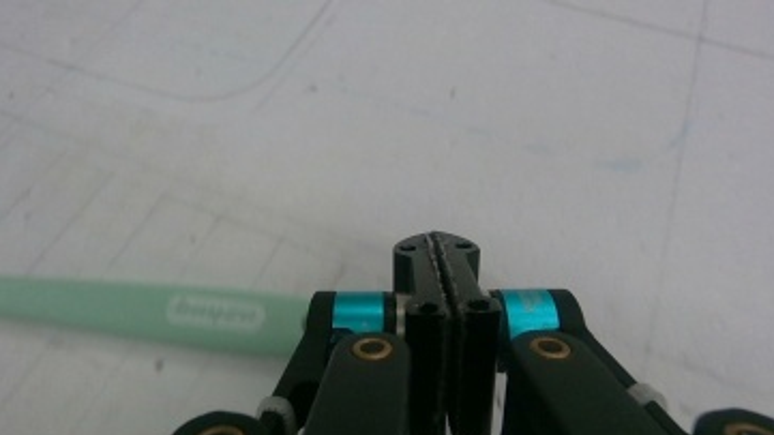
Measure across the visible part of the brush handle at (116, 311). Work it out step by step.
Real size: about 1.3 cm
Opposite edges: (114, 332), (120, 284)
Size in pixels = sqrt((120 - 114)^2 + (332 - 284)^2) = 48 px
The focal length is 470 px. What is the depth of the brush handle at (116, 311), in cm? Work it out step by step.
Depth = focal length * real size / size in pixels = 470 * 1.3 / 48 = 12.7 cm
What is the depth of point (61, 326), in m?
0.118
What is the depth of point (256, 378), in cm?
11.2
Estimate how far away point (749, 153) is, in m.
0.144
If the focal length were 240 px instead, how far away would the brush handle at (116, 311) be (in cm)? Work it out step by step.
Depth = focal length * real size / size in pixels = 240 * 1.3 / 48 = 6.5 cm
